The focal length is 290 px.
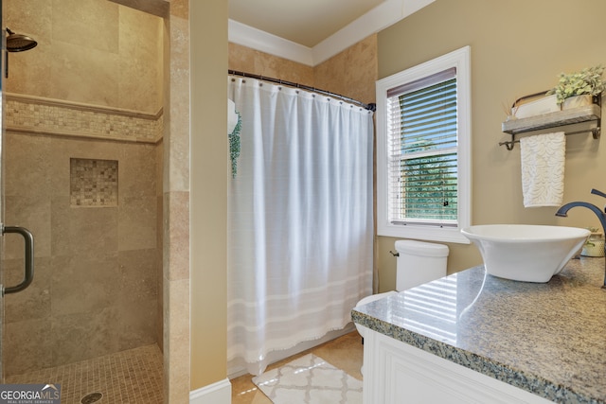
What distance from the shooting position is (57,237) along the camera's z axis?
80.0 inches

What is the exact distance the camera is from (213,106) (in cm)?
157

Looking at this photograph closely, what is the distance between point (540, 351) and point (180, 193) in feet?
4.67

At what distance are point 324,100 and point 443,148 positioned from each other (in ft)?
3.24

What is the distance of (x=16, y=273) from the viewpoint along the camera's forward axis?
189 centimetres

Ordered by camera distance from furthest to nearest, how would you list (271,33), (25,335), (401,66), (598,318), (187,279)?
(271,33) > (401,66) > (25,335) > (187,279) > (598,318)

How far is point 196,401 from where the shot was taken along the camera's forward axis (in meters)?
1.48

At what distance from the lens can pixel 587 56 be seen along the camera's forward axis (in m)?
1.55

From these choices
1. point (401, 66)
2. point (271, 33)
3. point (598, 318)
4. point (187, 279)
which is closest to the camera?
point (598, 318)

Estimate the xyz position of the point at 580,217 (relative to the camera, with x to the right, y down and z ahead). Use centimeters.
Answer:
(149, 8, 156)

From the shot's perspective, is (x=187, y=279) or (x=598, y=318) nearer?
(x=598, y=318)

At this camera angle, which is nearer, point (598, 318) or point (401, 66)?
point (598, 318)

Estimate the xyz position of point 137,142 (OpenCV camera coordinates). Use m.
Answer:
(-1.30, -0.47, 2.31)

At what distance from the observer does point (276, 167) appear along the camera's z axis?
208 cm

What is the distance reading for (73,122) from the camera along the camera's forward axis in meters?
2.06

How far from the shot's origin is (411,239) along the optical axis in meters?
2.37

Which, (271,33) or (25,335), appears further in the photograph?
(271,33)

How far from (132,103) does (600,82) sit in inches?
116

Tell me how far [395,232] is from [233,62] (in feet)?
7.09

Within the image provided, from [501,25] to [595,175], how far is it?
109 centimetres

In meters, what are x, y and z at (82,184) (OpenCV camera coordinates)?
(-1.63, -0.13, 2.16)

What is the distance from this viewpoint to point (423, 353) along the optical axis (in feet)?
2.06

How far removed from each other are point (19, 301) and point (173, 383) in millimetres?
1343
